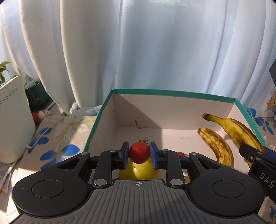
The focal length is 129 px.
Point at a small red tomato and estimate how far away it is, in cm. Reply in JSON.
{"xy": [139, 154], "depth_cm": 12.9}
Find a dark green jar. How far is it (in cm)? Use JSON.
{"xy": [36, 96], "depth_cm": 35.1}
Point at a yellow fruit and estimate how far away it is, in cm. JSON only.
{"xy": [140, 171], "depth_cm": 17.8}
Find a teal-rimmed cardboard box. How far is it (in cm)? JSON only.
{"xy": [172, 92], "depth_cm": 24.8}
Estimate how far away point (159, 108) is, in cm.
27.4
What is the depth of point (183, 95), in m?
0.249
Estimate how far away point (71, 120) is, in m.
0.333
